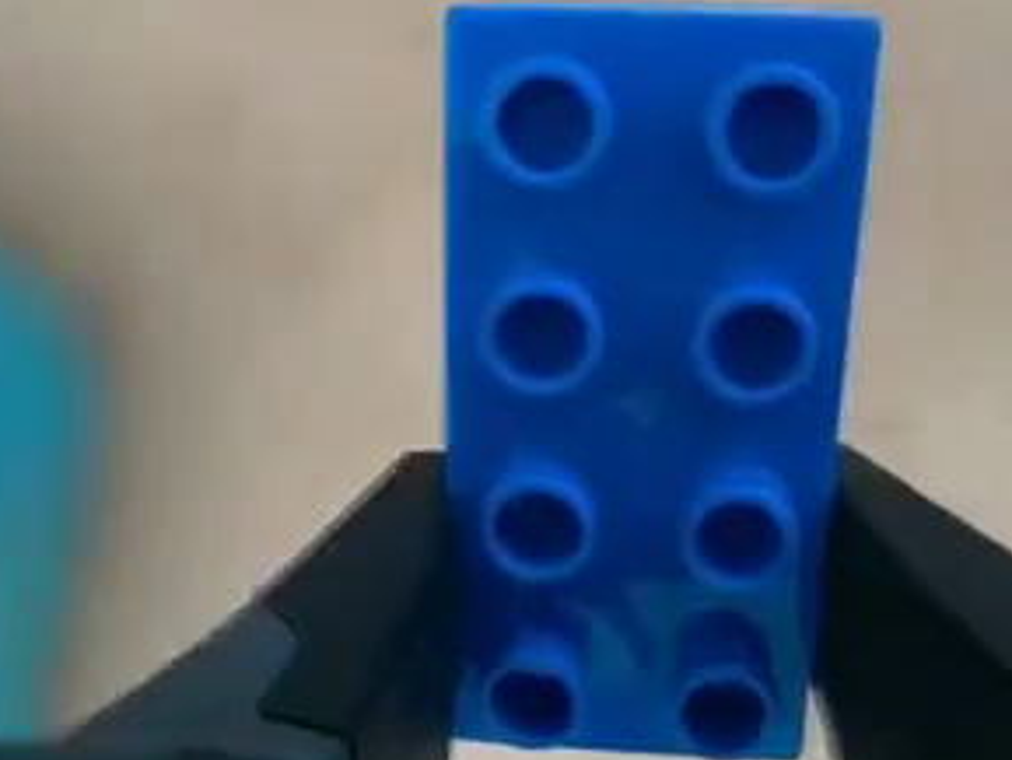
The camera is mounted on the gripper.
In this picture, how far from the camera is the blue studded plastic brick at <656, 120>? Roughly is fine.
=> 0.08 meters.
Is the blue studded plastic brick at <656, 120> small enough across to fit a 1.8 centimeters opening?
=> No.
